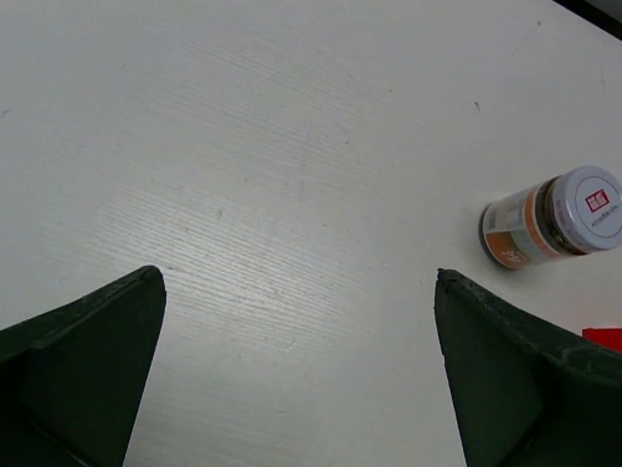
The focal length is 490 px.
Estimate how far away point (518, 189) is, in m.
0.442
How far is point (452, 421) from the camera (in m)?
0.368
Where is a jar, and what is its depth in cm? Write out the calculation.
Pixel: (574, 214)
Opposite edges: (546, 181), (563, 259)
Span in pixels = √((563 − 546)² + (259 − 181)²) = 80 px
Actual span ≈ 5.8 cm
Distance = focal length × actual span ÷ span in pixels = 490 × 5.8 ÷ 80 = 35.5 cm
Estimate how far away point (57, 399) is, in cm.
8.8
